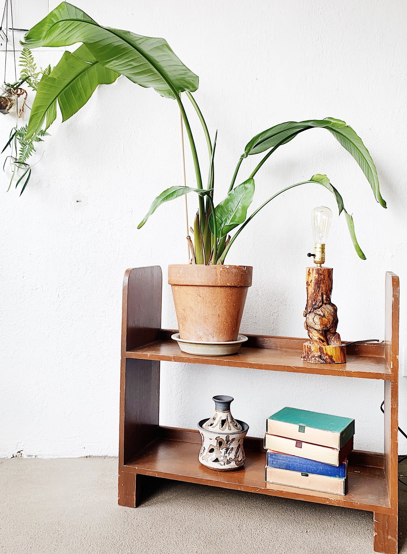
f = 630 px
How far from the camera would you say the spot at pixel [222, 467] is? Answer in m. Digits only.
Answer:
1.84
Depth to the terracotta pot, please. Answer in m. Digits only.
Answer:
1.81
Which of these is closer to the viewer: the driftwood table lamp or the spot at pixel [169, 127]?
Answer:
driftwood table lamp
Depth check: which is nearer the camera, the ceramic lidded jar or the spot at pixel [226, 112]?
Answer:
ceramic lidded jar
